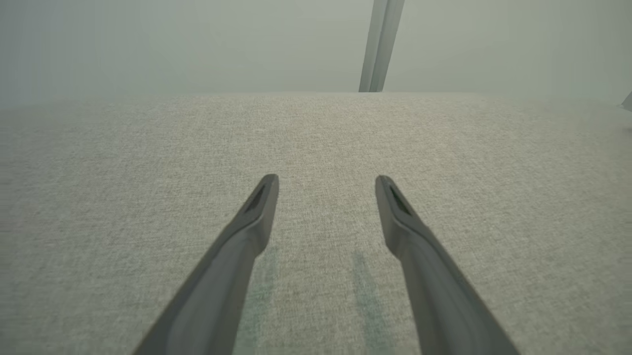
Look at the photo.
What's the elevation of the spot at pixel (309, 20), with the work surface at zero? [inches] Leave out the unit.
1.1
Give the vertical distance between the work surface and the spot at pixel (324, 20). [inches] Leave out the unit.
1.1
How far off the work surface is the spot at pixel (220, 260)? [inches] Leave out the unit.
2.2
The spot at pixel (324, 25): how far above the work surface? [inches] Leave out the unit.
0.7
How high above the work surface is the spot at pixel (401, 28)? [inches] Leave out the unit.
0.7
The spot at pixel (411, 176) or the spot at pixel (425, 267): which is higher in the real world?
spot at pixel (425, 267)
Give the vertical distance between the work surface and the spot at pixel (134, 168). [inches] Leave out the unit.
0.0
